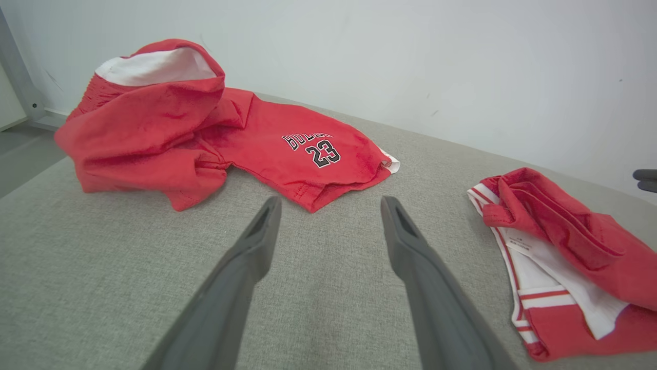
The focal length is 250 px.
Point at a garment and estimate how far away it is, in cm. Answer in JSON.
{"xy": [160, 127], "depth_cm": 20.1}
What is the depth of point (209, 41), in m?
0.58
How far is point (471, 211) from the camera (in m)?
0.27
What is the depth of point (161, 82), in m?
0.21
